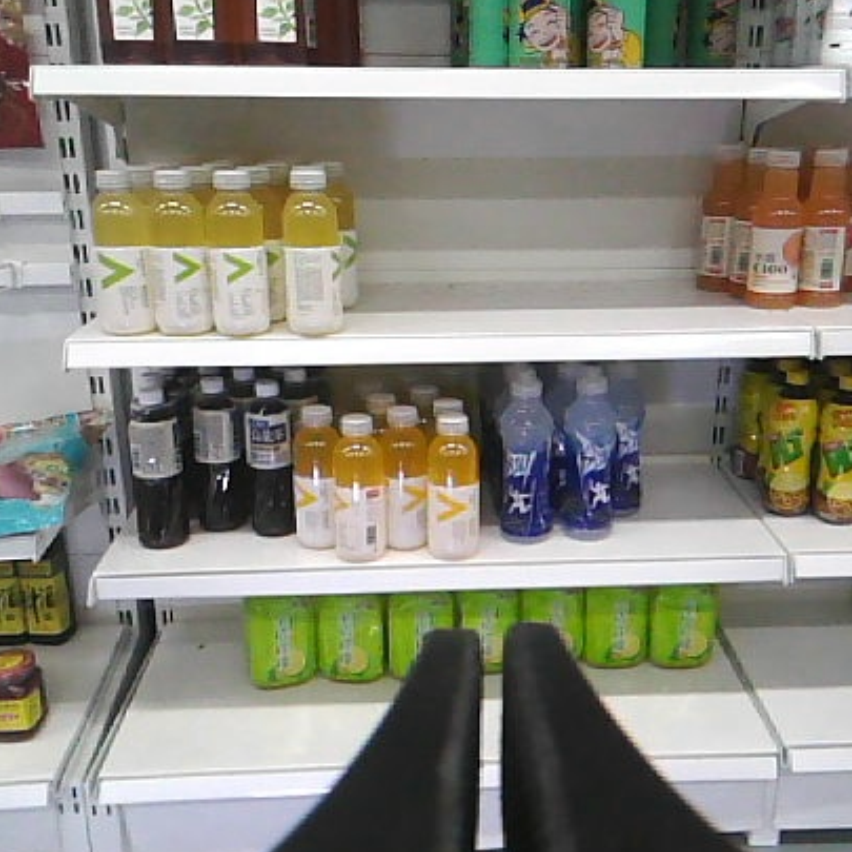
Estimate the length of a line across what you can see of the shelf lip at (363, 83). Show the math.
Physical size ≈ 87.2 cm
Edge pixels: (32, 82), (848, 85)
Size in the image = √((848 − 32)² + (85 − 82)²) = 816 px
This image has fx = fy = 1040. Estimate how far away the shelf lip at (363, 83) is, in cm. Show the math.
Depth = focal length × physical size / size in the image = 1040 × 87.2 / 816 = 111.1 cm
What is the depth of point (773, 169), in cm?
131.7
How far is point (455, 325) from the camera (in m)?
1.291
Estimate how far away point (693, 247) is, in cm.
153.2
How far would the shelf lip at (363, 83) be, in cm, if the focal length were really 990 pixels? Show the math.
Depth = focal length × physical size / size in the image = 990 × 87.2 / 816 = 105.8 cm
